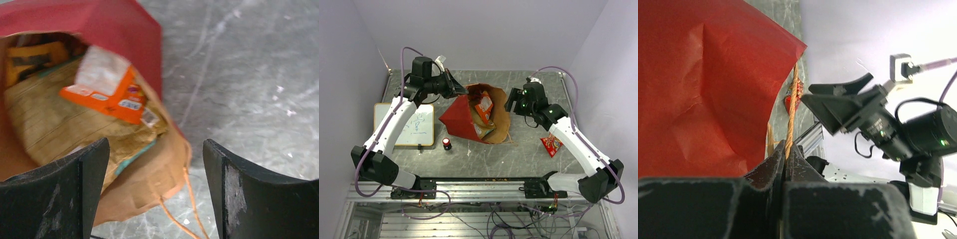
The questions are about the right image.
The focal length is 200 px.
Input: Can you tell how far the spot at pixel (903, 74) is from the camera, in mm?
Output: 298 mm
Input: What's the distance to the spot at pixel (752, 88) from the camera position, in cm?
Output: 16.0 cm
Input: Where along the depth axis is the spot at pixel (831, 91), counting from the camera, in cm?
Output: 37.8 cm
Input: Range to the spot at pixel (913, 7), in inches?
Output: 22.7 in
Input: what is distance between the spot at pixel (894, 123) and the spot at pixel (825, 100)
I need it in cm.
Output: 12.6 cm
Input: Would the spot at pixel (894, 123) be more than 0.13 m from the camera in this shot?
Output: Yep
